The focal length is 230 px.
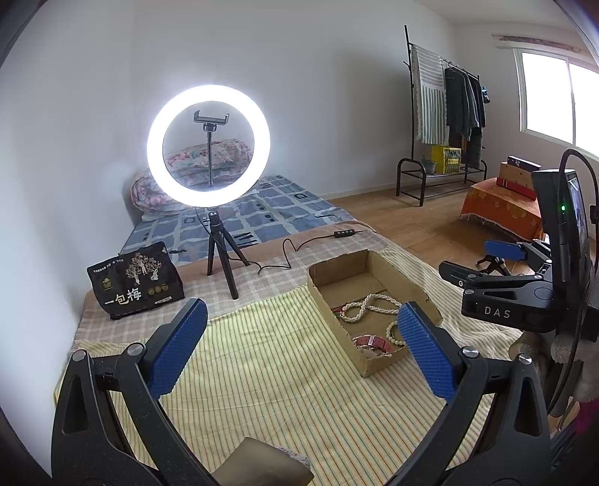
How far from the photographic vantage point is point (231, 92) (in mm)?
365

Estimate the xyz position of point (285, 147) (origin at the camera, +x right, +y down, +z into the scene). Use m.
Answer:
(-0.112, -0.686, 1.696)

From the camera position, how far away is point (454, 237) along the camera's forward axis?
1.29 meters

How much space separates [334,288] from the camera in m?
0.50

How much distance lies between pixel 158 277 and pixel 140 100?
1.44 meters

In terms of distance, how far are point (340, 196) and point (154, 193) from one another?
60.92 inches

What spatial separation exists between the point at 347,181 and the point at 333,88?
0.85 meters

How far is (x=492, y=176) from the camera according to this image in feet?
6.93

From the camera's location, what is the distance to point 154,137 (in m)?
0.35

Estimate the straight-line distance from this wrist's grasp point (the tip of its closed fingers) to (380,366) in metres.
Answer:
0.27

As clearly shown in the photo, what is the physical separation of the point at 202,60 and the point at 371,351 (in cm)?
182.3

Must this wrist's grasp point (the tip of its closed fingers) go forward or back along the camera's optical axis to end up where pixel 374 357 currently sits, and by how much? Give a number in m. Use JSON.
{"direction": "forward", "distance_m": 0.148}

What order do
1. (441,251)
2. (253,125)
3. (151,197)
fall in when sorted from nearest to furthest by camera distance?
(253,125)
(151,197)
(441,251)

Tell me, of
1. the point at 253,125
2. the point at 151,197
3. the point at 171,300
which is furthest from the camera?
the point at 151,197

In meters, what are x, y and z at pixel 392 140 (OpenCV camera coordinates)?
(0.906, -0.945, 2.015)

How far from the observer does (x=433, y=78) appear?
1471mm

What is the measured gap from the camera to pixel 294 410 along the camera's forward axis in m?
0.27

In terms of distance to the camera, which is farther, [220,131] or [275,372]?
[220,131]

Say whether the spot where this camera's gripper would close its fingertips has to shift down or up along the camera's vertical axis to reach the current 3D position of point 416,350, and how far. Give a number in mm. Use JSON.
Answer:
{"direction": "down", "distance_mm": 19}

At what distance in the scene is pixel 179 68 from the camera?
111.7 cm

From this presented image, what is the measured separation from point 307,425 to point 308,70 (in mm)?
1988

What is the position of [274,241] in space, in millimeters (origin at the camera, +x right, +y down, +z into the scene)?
(-82, 18, 732)

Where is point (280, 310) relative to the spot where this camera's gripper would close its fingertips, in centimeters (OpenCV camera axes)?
(-4.1, 11.9, 32.9)

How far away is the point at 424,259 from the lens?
3.672 ft

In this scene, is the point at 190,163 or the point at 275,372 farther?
the point at 190,163

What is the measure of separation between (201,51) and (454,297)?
191.1cm

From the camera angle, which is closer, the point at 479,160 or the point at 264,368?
the point at 264,368
